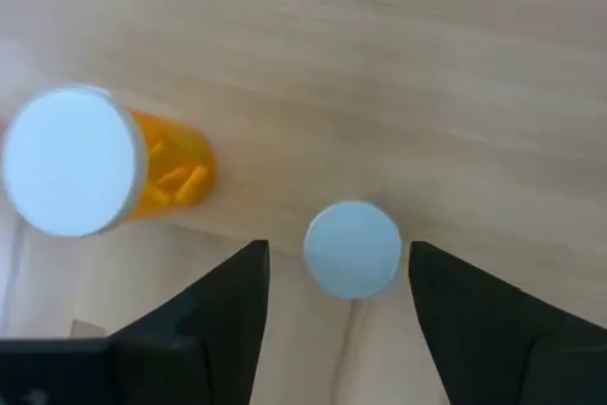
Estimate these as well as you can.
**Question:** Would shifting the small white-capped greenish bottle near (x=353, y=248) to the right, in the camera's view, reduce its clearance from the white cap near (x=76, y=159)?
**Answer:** no

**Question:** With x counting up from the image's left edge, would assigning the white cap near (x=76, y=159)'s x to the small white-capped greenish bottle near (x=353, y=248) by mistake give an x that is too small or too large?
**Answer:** too small

